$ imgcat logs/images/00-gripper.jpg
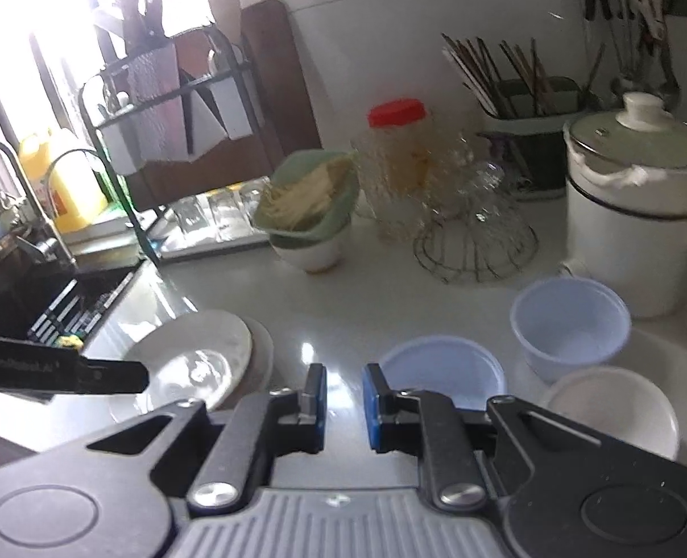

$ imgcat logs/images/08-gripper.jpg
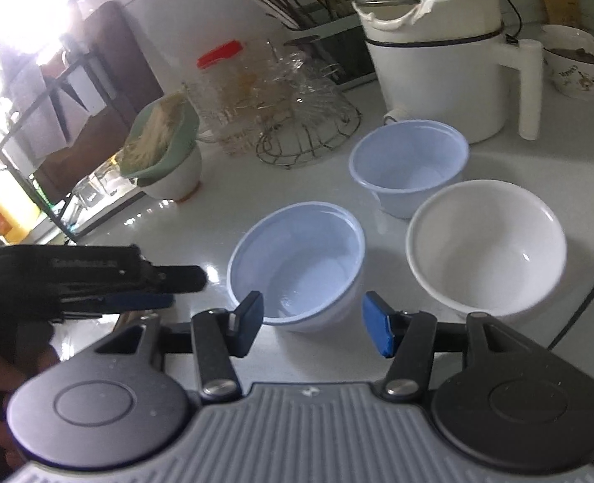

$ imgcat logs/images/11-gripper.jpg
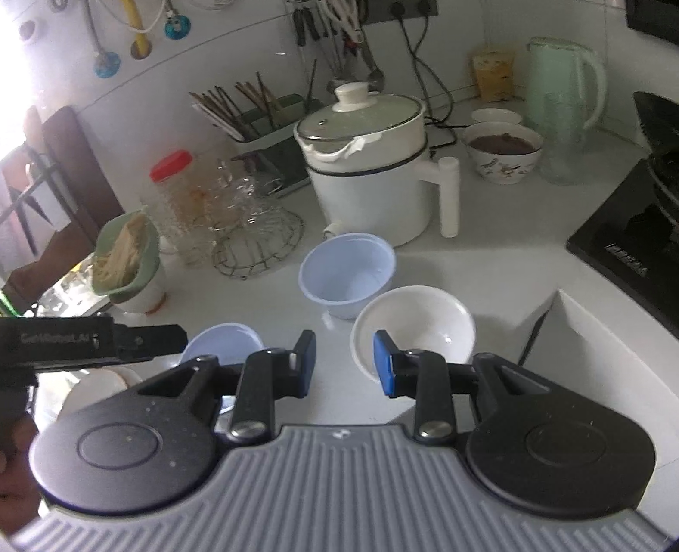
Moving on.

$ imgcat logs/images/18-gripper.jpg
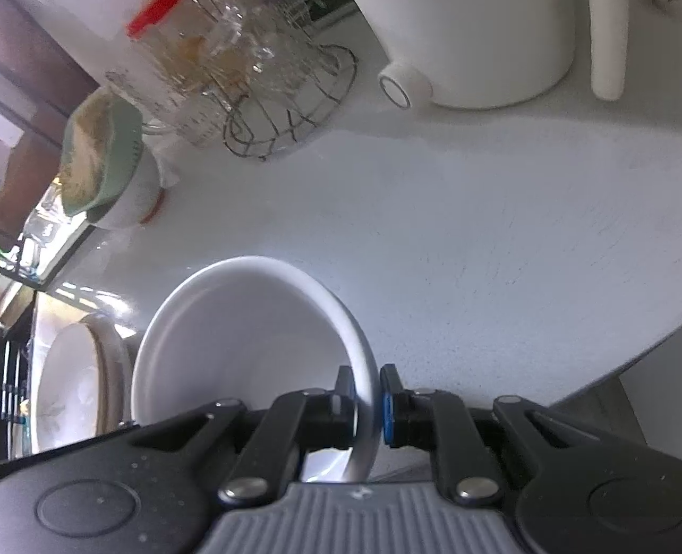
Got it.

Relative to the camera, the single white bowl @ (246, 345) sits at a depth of 17.3 cm.
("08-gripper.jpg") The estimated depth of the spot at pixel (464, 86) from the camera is 25.4 cm.
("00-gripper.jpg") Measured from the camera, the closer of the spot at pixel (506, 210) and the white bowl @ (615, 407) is the white bowl @ (615, 407).
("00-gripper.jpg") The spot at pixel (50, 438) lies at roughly 43.7 cm from the camera.
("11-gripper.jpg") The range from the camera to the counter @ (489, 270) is 38.3 cm.
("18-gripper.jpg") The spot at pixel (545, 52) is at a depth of 21.7 cm.
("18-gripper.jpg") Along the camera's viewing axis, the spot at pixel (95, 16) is 38.9 cm out.
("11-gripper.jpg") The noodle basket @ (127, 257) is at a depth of 39.8 cm.
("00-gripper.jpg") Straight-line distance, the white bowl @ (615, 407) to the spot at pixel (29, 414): 73.7 cm.
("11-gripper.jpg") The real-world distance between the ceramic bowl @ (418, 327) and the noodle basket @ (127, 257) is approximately 41.3 cm.
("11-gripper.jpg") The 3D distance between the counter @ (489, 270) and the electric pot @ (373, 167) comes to 19.9 cm.
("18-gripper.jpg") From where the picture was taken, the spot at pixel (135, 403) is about 15.0 cm away.
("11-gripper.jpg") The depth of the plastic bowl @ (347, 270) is 43.3 cm.
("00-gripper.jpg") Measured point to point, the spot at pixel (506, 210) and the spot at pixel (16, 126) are 133.8 cm apart.
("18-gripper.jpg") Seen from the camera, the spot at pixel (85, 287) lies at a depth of 48.0 cm.
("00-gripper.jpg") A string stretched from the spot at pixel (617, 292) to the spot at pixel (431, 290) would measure 22.4 cm.
